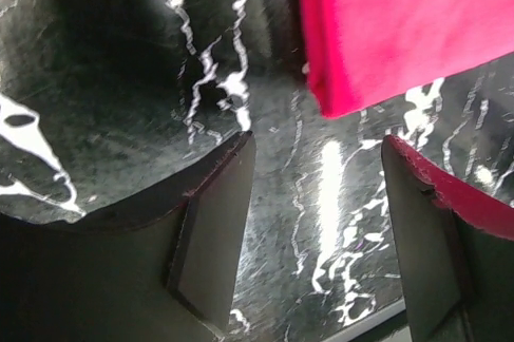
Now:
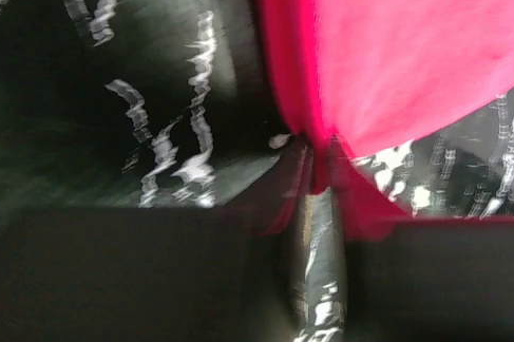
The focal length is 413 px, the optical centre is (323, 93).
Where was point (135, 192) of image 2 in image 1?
[184, 98]
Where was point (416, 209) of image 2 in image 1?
[448, 155]
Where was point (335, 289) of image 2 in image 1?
[360, 217]
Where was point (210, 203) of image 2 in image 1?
[248, 115]
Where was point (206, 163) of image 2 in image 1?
[242, 80]
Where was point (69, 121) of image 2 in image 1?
[132, 32]
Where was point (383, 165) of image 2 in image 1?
[412, 105]
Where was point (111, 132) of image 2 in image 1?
[164, 45]
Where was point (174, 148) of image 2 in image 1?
[215, 64]
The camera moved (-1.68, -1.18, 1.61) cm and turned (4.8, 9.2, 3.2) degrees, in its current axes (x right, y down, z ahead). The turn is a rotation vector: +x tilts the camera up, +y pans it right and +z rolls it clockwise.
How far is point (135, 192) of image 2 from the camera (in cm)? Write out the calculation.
Match in image 1: (184, 98)
Lens distortion: small
Without the rotation = (184, 98) rotated by (-4.8, -9.2, -3.2) degrees = (106, 145)
Disparity in y = 145 - 192 = -47 px
Pixels from centre = 145 - 93 = 52 px
Depth = (focal length · move down - pixels from centre · move ahead) / disparity = (413 · (-1.18) - 52 · 1.61) / (-47) = (-487.34 - 83.72) / (-47) = -571.06 / (-47) = 12.2 cm
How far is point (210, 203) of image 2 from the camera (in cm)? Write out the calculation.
Match in image 1: (248, 115)
Lens distortion: small
Without the rotation = (248, 115) rotated by (-4.8, -9.2, -3.2) degrees = (178, 158)
Disparity in y = 158 - 203 = -45 px
Pixels from centre = 158 - 93 = 65 px
Depth = (focal length · move down - pixels from centre · move ahead) / disparity = (413 · (-1.18) - 65 · 1.61) / (-45) = (-487.34 - 104.65) / (-45) = -591.99 / (-45) = 13.2 cm
